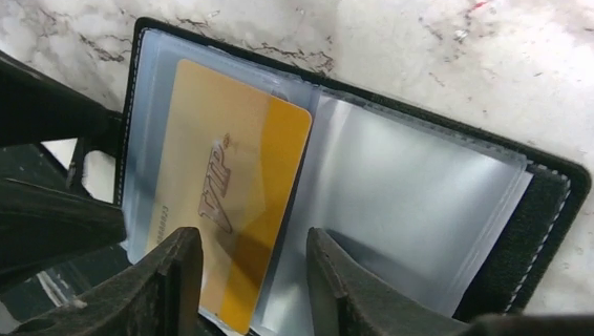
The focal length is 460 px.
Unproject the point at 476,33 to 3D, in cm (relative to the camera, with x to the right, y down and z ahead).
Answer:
(4.5, -3.4, 11.8)

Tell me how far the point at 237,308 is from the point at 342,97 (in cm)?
8.9

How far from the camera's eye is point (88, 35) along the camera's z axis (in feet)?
0.642

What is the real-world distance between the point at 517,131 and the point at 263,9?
8.4 cm

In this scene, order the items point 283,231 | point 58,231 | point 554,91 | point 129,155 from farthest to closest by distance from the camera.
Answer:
1. point 129,155
2. point 283,231
3. point 58,231
4. point 554,91

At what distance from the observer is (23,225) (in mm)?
125

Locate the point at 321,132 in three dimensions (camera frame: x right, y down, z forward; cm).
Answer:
(0.7, -1.1, 14.4)

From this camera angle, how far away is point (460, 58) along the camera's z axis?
0.122 m

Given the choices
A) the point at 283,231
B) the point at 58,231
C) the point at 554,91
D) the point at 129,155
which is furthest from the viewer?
the point at 129,155

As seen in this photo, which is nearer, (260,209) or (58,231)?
(58,231)

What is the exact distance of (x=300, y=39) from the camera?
0.144m

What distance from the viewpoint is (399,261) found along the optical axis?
13.9cm

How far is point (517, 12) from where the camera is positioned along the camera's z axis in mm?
113

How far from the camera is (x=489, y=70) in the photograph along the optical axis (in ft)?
0.389

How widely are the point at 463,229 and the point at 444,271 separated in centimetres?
1.4

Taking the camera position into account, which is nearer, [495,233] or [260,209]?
[495,233]

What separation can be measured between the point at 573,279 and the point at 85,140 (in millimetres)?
195

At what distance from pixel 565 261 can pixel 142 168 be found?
0.149 meters

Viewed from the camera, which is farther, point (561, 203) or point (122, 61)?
point (122, 61)

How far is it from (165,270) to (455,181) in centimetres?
8.0

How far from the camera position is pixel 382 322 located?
2.89 inches

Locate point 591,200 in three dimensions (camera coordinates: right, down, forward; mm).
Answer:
(70, 8, 112)

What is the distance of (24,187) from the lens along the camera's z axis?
0.404 ft
